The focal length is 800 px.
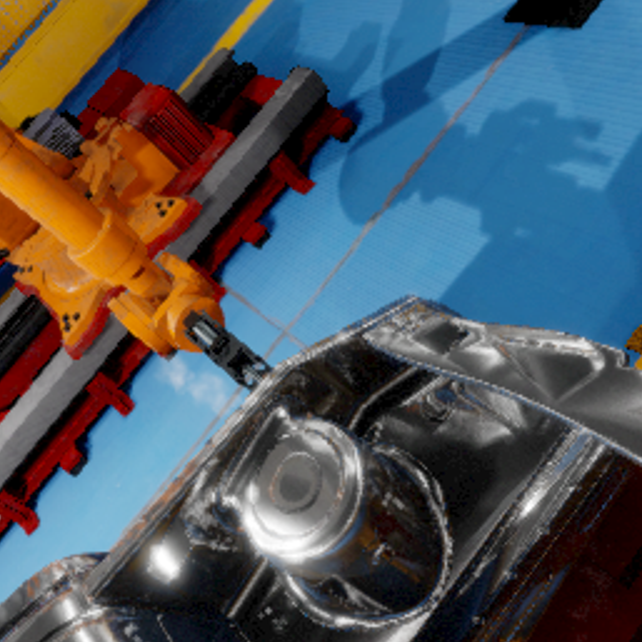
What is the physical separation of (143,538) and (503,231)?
1933mm

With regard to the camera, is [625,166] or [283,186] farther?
[283,186]

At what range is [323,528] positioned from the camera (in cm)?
159

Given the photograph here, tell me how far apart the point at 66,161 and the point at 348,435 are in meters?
1.81

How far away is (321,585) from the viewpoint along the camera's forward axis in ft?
5.48

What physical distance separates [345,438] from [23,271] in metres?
2.65

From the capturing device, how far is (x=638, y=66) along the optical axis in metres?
3.15

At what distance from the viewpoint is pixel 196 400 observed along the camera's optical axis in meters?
3.47

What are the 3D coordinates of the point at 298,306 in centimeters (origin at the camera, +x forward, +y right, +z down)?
(343, -11, -8)

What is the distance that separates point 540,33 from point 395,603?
2.59m

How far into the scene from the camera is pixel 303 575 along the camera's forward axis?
64.3 inches

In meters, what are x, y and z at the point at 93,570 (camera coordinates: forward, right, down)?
(1.61, -0.45, 0.47)

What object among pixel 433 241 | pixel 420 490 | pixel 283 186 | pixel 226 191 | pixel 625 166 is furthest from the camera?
pixel 283 186

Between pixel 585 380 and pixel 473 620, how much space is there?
521mm

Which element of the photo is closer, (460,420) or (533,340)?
(533,340)

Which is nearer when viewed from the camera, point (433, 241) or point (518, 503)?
point (518, 503)

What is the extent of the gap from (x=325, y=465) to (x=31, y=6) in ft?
16.4

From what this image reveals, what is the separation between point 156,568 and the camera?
164 cm

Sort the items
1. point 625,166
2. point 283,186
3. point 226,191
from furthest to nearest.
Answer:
point 283,186
point 226,191
point 625,166

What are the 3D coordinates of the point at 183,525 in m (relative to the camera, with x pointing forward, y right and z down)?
(1.66, -0.28, 0.39)

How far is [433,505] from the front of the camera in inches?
71.5

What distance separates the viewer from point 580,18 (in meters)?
3.38

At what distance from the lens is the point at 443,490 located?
1832 mm
